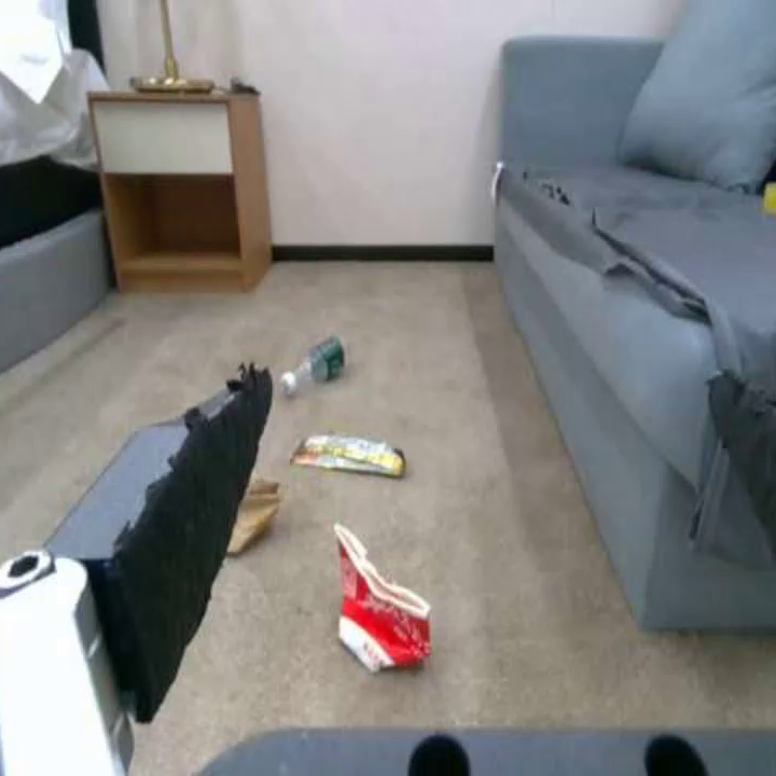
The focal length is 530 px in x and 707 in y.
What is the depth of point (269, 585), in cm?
70.0
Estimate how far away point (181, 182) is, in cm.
183.7
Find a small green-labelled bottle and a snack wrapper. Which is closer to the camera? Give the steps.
Small green-labelled bottle: pixel (324, 362), depth ≈ 115.1 cm
Snack wrapper: pixel (349, 454), depth ≈ 92.5 cm
Compare the depths: 92.5 < 115.1
Closer to the camera: snack wrapper
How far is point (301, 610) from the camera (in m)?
0.669
